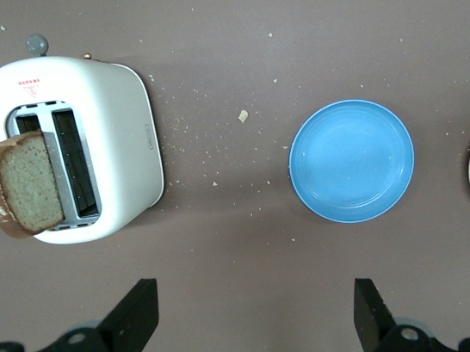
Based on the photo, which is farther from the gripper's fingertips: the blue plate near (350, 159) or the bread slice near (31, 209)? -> The blue plate
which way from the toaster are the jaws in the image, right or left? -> Right
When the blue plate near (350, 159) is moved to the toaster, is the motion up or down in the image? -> Up
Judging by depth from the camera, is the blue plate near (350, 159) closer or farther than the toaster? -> Farther
